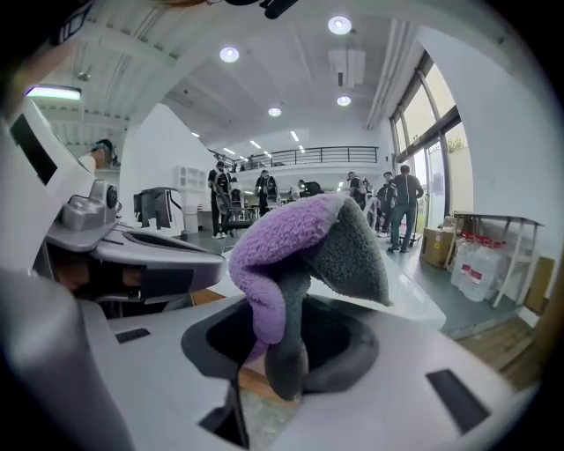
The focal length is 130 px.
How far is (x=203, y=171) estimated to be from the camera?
3736 mm

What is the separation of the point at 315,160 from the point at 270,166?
2.179 metres

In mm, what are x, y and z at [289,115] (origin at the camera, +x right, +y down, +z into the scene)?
(332, -4644, 4510)

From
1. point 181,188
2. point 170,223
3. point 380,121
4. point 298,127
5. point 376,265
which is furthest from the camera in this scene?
point 298,127

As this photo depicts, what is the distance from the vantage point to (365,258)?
7.2cm

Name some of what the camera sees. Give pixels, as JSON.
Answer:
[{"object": "cloth", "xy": [286, 238]}]

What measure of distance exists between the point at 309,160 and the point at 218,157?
4.132m

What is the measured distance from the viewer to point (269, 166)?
616.8 cm

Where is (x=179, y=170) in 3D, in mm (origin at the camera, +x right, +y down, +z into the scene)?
(-2718, -1545, 2863)

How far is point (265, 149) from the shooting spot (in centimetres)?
586.5

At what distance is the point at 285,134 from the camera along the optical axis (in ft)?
17.637

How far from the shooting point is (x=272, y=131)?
5.303m

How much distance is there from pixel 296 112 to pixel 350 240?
6.342 metres

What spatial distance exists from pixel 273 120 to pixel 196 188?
4.223m

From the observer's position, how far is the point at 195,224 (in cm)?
342.9

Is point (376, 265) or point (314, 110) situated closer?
point (376, 265)

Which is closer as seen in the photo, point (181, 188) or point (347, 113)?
point (181, 188)

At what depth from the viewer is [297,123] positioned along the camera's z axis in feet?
15.946
